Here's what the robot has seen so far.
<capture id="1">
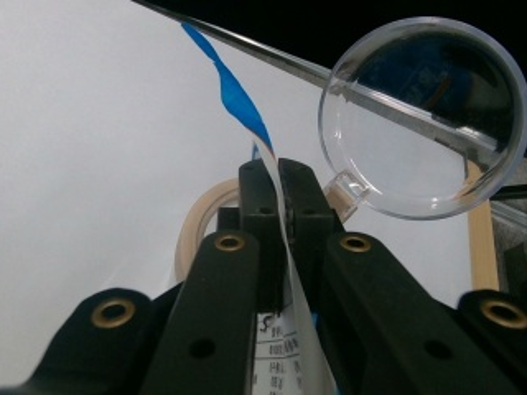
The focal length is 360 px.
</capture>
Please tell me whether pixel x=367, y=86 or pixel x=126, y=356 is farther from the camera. pixel x=367, y=86
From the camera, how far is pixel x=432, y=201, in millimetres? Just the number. 153
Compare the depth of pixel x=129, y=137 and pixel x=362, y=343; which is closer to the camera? pixel x=362, y=343
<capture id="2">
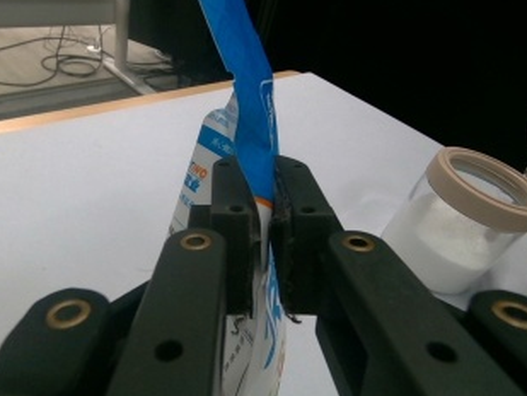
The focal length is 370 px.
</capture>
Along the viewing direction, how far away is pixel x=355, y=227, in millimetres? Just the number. 347
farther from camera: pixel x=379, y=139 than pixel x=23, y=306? Yes.
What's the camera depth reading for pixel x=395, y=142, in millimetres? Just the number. 516
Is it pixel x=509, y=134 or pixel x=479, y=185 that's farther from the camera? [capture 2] pixel x=509, y=134
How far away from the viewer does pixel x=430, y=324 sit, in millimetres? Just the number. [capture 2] 57
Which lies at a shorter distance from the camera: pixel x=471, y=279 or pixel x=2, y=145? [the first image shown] pixel x=2, y=145
